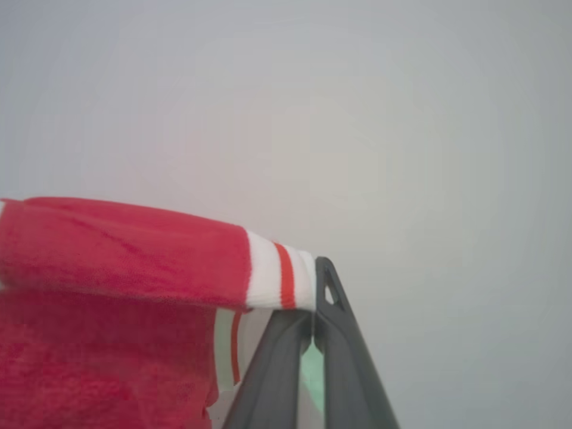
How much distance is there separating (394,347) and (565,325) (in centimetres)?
16.1

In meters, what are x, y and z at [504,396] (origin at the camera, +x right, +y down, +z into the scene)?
(0.214, 0.179, 0.266)

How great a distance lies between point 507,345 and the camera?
0.255m

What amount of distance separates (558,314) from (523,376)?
0.228 ft

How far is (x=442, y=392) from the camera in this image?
273mm

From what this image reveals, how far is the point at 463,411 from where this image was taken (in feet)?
0.901

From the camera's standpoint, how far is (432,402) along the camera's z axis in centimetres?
27.7

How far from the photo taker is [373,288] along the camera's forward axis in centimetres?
26.2

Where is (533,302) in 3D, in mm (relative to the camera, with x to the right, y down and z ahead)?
(228, 82, 250)

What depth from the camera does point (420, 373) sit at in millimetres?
271

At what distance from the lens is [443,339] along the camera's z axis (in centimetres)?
26.3

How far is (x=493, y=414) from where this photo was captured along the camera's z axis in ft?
0.892
